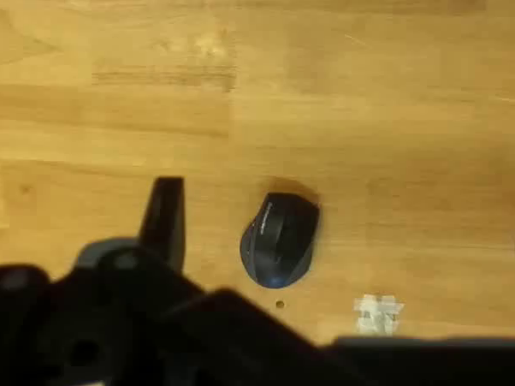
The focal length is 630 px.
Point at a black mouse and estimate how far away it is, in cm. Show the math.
Location: (275, 243)
Edge pixels: (269, 288), (286, 193)
Apparent size = sqrt((286 - 269)^2 + (288 - 193)^2) = 97 px
Real size ≈ 9.4 cm
Depth = focal length * real size / apparent size = 630 * 9.4 / 97 = 61.1 cm
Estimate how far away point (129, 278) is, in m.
0.110
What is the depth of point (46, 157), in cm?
62.1
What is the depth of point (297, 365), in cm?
8.2
